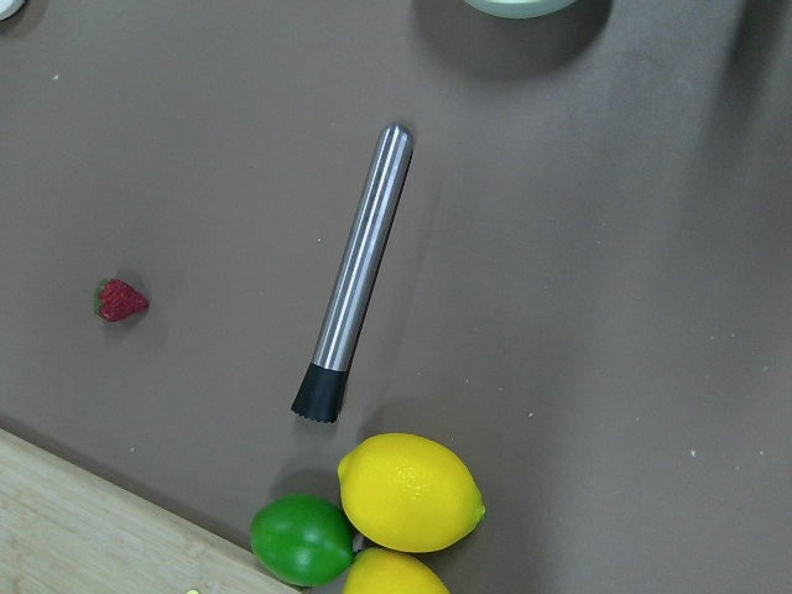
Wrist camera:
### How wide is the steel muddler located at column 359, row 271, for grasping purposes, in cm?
Approx. 2.6 centimeters

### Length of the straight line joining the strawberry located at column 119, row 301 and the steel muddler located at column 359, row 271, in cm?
Approx. 18.6 centimeters

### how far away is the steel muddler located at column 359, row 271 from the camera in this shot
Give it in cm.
Approx. 38.5 centimeters

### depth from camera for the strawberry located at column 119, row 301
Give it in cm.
Approx. 42.5 centimeters

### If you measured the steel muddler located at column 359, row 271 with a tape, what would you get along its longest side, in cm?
Approx. 20.5 centimeters

